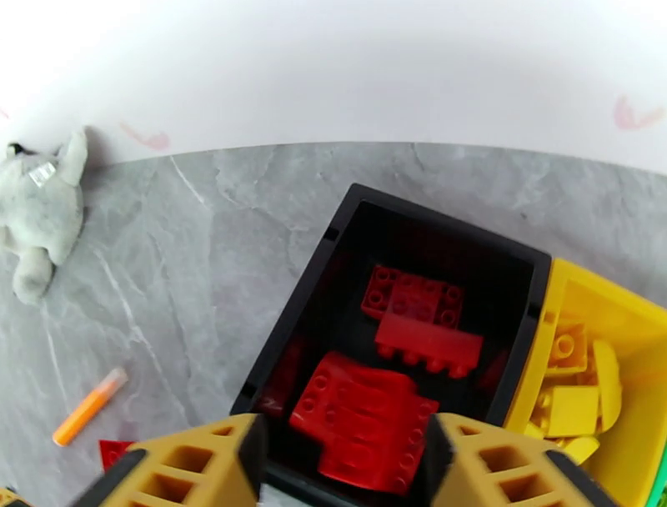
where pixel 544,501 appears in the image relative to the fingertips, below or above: below
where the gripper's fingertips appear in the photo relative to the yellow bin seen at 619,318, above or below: below
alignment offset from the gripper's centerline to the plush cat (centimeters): 30 left; 3 up
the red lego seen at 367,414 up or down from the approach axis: down
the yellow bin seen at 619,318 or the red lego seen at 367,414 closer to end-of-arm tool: red lego
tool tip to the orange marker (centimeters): 26
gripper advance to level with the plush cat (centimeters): 21
